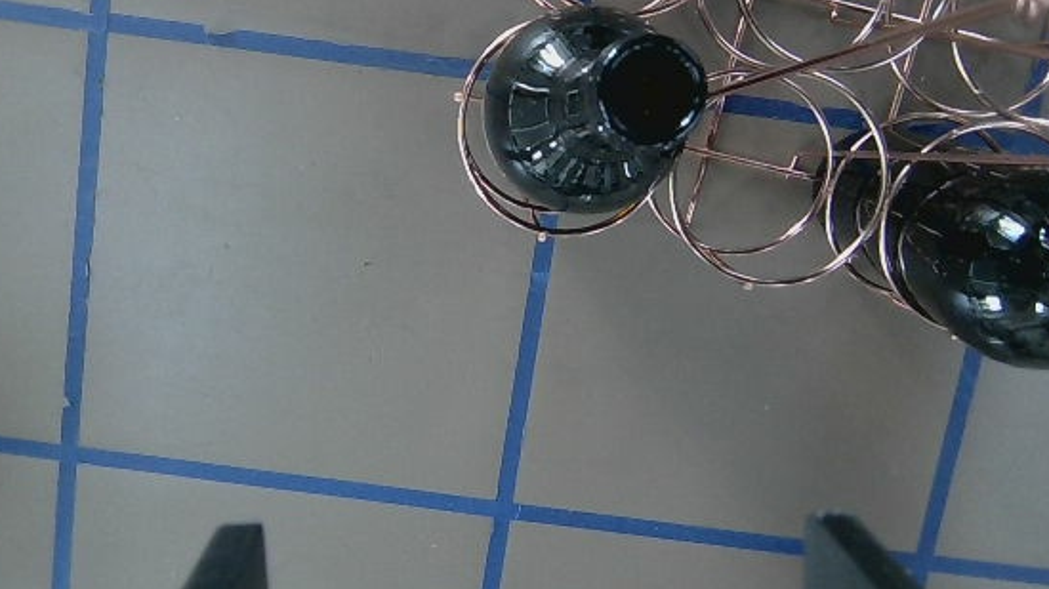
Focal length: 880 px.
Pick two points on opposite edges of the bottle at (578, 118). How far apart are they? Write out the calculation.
True size ~ 6.9 cm
Edges: (532, 198), (637, 19)
Apparent size = sqrt((637 - 532)**2 + (198 - 19)**2) = 208 px
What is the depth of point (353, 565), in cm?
50.0
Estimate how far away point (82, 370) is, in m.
0.483
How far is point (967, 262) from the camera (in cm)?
31.3
